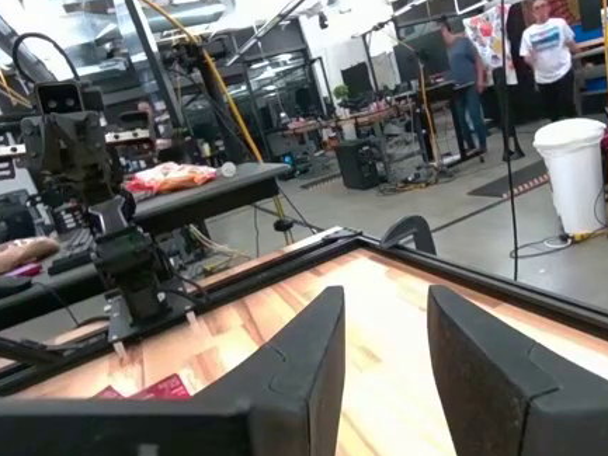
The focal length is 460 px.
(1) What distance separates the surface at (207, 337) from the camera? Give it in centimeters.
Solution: I'd estimate 64.7 centimeters.
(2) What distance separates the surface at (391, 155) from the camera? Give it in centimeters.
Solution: I'd estimate 506.8 centimeters.
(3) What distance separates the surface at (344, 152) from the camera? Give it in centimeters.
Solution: I'd estimate 528.3 centimeters.
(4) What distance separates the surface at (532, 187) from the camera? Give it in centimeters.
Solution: I'd estimate 351.9 centimeters.
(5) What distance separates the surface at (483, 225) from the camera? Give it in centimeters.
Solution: I'd estimate 303.8 centimeters.
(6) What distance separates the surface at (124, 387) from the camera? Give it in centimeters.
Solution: I'd estimate 58.0 centimeters.
